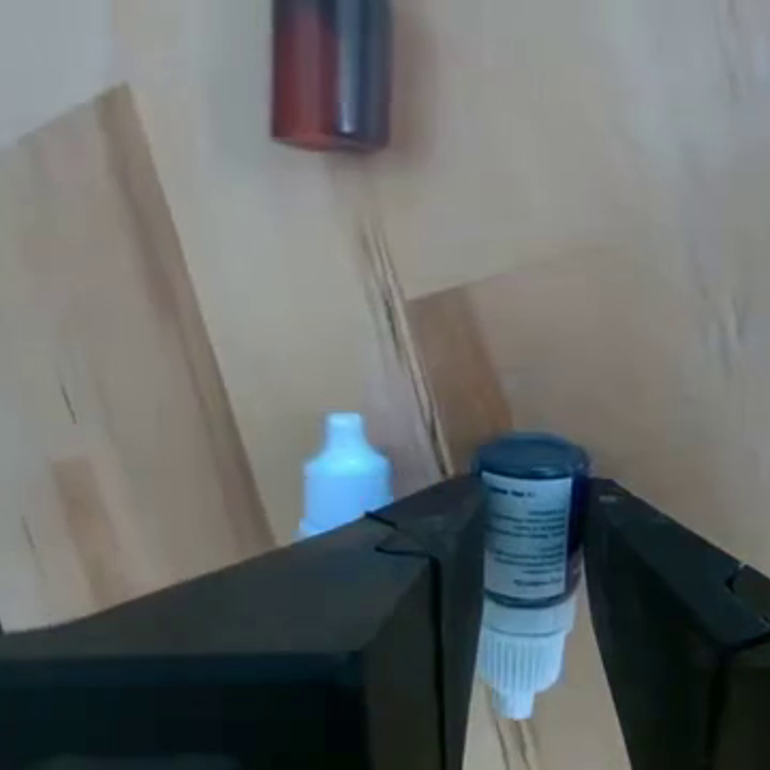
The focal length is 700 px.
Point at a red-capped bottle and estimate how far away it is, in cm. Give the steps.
Position in the image: (330, 33)
Opposite edges: (274, 75), (390, 75)
Size in pixels = 390 − 274 = 116 px
True size ≈ 1.6 cm
Distance from the camera = focal length × true size ÷ size in pixels = 700 × 1.6 ÷ 116 = 9.7 cm
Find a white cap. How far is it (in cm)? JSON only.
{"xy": [520, 651], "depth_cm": 9.7}
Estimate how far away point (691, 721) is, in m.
0.066
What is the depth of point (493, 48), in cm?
8.9
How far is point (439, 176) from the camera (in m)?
0.094
